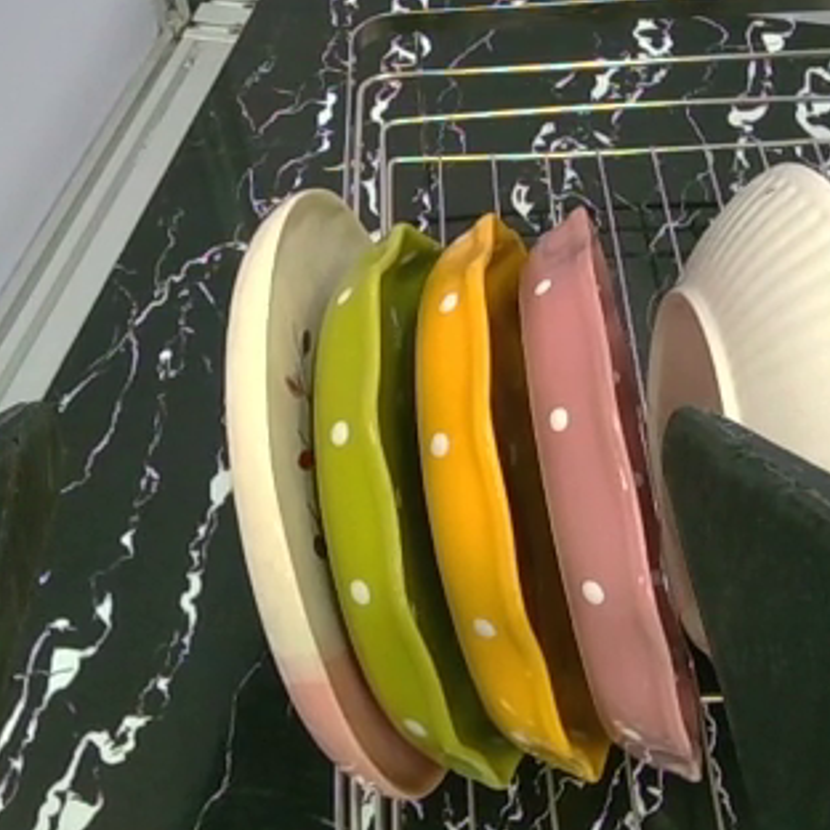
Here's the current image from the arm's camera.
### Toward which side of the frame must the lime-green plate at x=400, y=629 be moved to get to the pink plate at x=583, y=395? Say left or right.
right

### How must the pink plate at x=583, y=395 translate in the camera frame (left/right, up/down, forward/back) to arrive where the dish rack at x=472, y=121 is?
left 0.0 inches, up 5.4 inches and forward 13.8 inches

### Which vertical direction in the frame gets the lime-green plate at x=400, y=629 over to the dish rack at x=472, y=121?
up

